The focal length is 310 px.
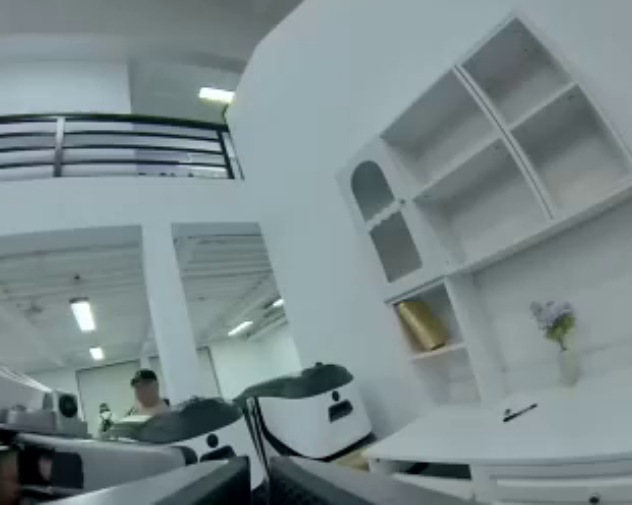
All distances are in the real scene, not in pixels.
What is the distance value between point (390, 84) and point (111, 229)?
2.028 m

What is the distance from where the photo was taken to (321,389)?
1.429 m

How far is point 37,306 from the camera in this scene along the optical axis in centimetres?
268.6

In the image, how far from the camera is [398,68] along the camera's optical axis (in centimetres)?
151.0

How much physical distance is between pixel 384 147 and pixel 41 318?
169.24 inches

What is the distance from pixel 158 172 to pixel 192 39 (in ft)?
7.208

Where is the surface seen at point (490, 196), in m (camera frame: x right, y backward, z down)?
(0.730, -1.260, -0.246)

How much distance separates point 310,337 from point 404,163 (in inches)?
52.26

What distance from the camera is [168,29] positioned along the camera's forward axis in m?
3.222

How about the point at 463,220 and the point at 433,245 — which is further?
the point at 463,220

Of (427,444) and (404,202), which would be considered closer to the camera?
(427,444)

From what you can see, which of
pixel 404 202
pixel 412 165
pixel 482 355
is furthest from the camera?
pixel 412 165

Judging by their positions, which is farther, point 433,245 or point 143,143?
point 143,143

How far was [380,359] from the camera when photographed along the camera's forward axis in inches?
66.45

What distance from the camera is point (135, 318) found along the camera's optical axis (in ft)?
12.787

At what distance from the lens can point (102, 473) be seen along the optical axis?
10.6cm

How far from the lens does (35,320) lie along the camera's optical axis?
9.555 ft

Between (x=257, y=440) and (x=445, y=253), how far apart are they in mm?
1287

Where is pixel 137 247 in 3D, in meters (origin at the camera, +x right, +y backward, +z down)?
(-1.709, -2.670, -0.092)

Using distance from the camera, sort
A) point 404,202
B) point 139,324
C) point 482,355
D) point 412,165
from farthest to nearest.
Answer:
point 139,324 > point 412,165 > point 404,202 > point 482,355

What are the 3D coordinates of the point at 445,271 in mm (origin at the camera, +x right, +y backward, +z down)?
(488, -1151, 64)

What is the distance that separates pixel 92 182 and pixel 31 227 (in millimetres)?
584

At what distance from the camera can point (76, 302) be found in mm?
2486
